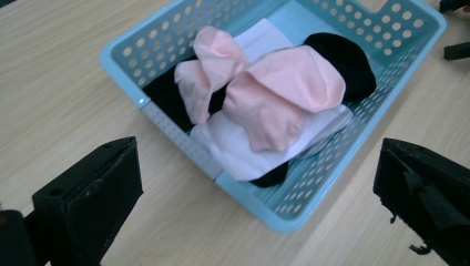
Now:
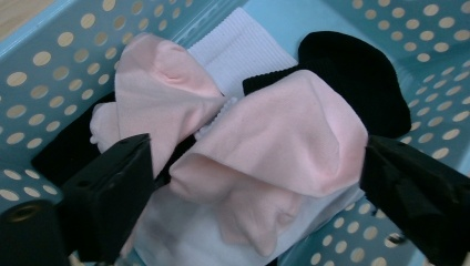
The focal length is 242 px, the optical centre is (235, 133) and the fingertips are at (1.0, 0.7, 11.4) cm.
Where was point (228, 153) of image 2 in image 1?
[261, 76]
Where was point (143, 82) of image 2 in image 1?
[207, 52]
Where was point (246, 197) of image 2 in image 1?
[269, 112]
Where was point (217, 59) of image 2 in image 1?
[250, 46]
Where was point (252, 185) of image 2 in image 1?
[273, 104]
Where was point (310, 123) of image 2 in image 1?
[308, 71]
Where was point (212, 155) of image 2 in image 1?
[253, 73]
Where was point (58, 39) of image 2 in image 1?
[162, 24]
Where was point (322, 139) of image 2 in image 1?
[315, 80]
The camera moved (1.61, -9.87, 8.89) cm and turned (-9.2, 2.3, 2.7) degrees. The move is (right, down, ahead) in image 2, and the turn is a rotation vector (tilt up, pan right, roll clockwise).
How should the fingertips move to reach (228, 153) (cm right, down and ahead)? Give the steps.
Same point in image 1: (261, 76)
Lens distortion: small
Without the rotation = (261, 76) rotated by (9.2, -2.3, -2.7) degrees = (249, 32)
Shift in y = 32 - 153 = -121 px
Pixels from centre = 32 - 133 = -101 px
Depth = (focal length · move down - pixels from centre · move ahead) / shift = (242 · (-9.87) - (-101) · 8.89) / (-121) = (-2388.54 - (-897.89)) / (-121) = -1490.65 / (-121) = 12.3 cm
Right of the camera = (x - centre x) · depth / focal length = (228 - 235) · 12.3 / 242 = -0.4 cm
Down from the camera = (y - centre y) · depth / focal length = (153 - 133) · 12.3 / 242 = 1.0 cm
Offset = (right, down, depth) - fingertips = (-0.4, 1.0, 12.3) - (1.0, 0.7, 11.4) = (-1.4, 0.3, 0.9) cm
Between the fingers? maybe
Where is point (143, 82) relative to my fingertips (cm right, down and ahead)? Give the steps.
Same point in image 1: (207, 52)
Lens distortion: small
Without the rotation = (207, 52) rotated by (9.2, -2.3, -2.7) degrees = (190, 7)
Shift in y = 7 - 82 = -75 px
Pixels from centre = 7 - 133 = -126 px
Depth = (focal length · move down - pixels from centre · move ahead) / shift = (242 · (-9.87) - (-126) · 8.89) / (-75) = (-2388.54 - (-1120.14)) / (-75) = -1268.4 / (-75) = 16.9 cm
Right of the camera = (x - centre x) · depth / focal length = (143 - 235) · 16.9 / 242 = -6.4 cm
Down from the camera = (y - centre y) · depth / focal length = (82 - 133) · 16.9 / 242 = -3.6 cm
Offset = (right, down, depth) - fingertips = (-6.4, -3.6, 16.9) - (1.0, 0.7, 11.4) = (-7.4, -4.3, 5.5) cm
Between the fingers? no
